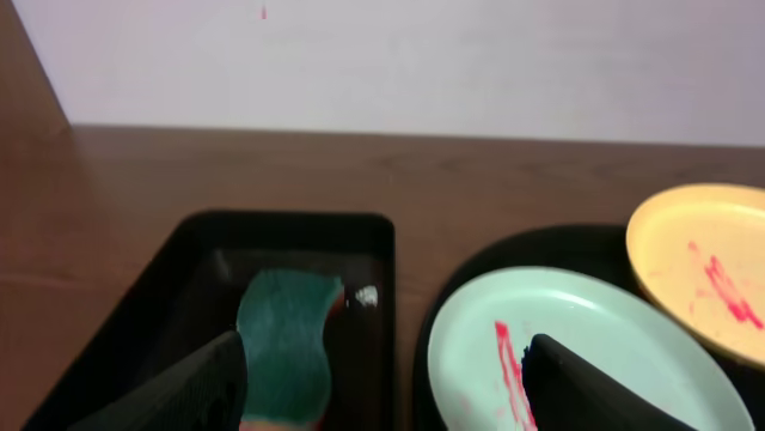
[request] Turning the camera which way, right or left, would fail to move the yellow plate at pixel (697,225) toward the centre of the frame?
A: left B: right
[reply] A
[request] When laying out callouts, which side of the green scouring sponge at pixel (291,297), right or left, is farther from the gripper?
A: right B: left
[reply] B
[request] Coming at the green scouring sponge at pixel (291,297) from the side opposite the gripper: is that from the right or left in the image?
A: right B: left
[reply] B
